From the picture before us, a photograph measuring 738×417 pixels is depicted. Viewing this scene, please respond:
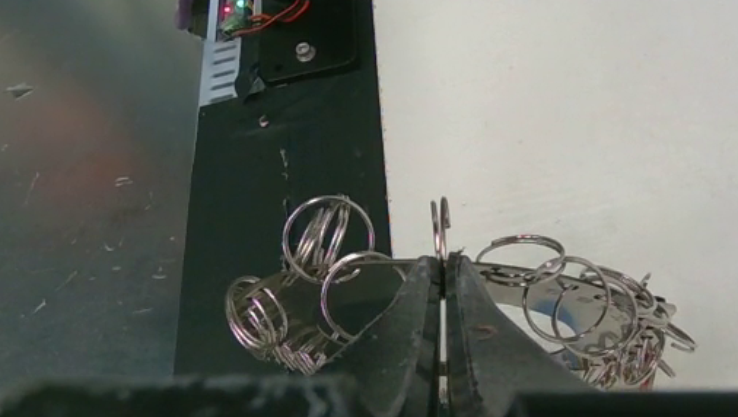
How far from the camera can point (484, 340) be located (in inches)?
3.63

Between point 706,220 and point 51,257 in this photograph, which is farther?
point 51,257

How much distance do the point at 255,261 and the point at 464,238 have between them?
0.123 metres

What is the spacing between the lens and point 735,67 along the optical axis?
0.341 metres

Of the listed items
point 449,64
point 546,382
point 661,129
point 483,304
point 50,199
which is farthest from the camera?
point 50,199

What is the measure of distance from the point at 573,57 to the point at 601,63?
0.058 feet

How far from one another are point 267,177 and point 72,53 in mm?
225

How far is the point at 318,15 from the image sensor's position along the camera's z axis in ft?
1.477

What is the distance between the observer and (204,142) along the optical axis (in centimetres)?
43.3

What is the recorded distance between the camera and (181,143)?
1.445 ft

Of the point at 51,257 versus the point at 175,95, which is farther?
the point at 175,95

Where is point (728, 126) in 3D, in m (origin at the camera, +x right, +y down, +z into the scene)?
(0.200, -0.046, 0.327)

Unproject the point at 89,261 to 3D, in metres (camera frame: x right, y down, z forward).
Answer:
(-0.172, 0.033, 0.417)

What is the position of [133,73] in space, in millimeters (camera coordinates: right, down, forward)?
(-171, -100, 487)

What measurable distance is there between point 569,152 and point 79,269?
0.308m

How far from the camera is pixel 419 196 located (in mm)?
366

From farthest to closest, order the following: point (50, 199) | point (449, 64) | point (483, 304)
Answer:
point (50, 199)
point (449, 64)
point (483, 304)

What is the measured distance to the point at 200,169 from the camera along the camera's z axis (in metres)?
0.422

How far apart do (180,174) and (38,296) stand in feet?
0.366

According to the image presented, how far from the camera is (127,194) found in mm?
433

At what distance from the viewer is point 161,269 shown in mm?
399

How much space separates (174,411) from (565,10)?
1.353ft
